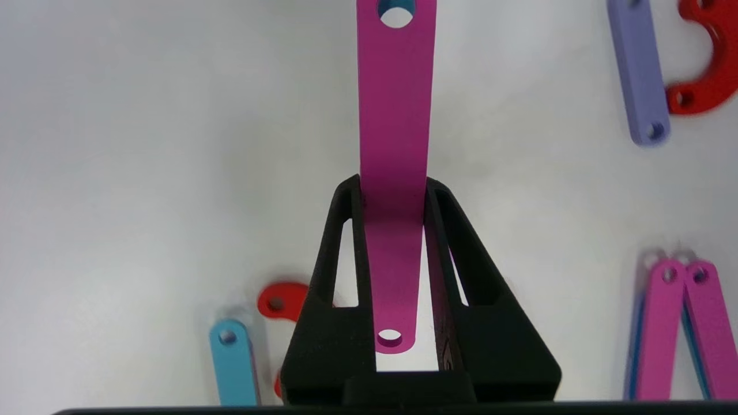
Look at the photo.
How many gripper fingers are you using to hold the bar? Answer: You are using two gripper fingers to hold the bar.
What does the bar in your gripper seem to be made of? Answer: It seems to be made of plastic.
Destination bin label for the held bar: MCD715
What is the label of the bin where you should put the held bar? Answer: The bin label is MCD715.
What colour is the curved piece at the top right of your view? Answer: The curved piece is red.
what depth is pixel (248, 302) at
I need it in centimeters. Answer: 21.0
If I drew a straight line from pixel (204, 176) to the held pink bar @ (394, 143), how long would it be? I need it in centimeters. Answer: 12.7
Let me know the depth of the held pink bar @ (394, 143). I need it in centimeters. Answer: 11.3
